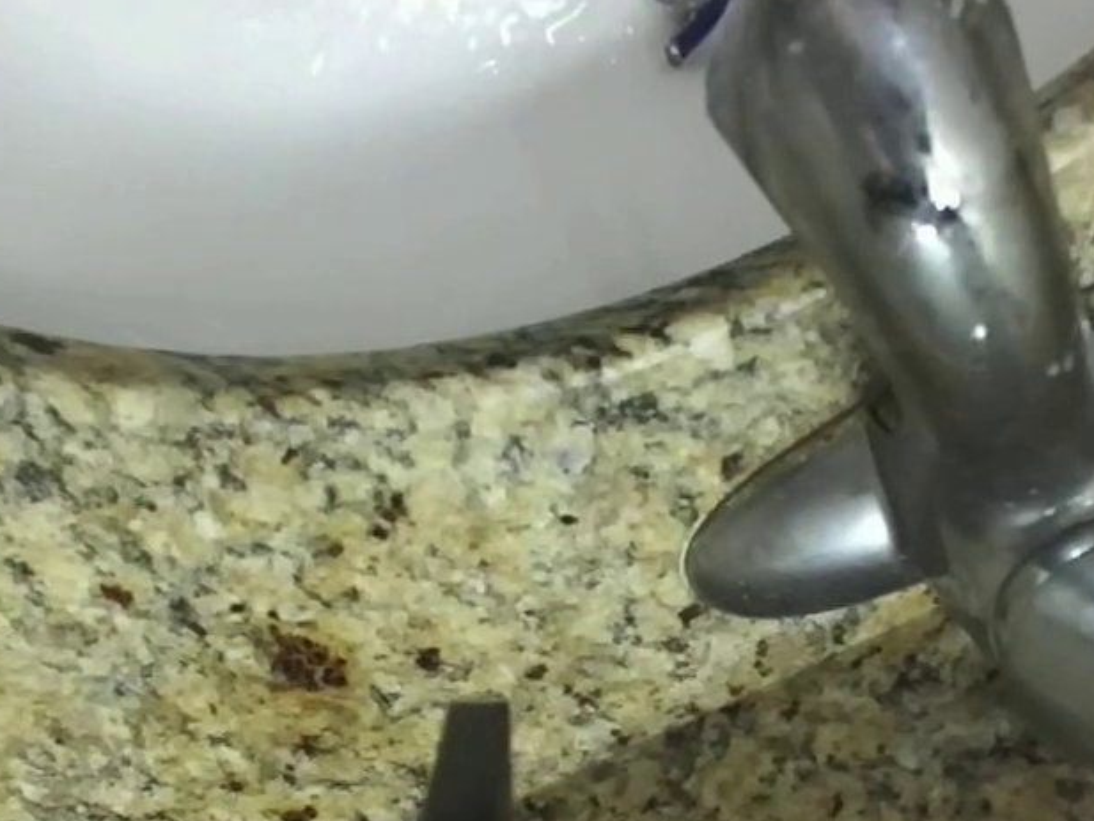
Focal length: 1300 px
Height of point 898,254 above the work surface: 2.9 in
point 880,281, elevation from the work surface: 2.9 in
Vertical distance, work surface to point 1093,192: 0.0 in
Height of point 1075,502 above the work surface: 2.3 in
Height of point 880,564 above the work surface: 0.7 in
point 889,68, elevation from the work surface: 2.7 in
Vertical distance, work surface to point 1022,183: 2.9 in
